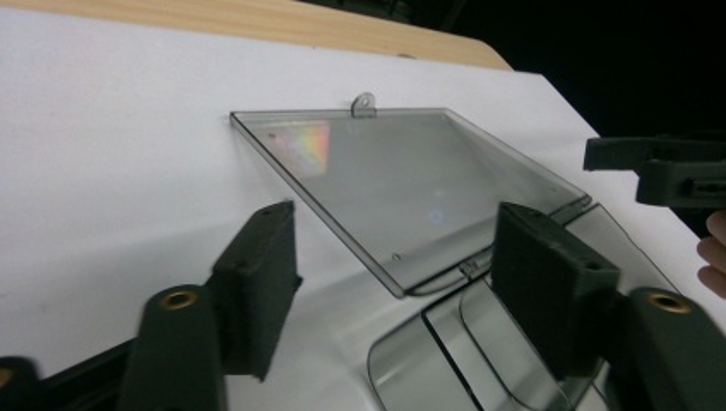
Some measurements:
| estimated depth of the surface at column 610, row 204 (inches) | 14.4 |
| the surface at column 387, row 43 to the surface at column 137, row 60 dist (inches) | 10.6 |
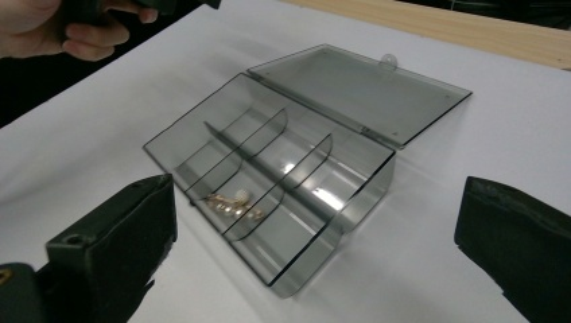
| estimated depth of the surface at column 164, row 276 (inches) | 9.3 |
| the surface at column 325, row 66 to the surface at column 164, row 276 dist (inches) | 10.9 |
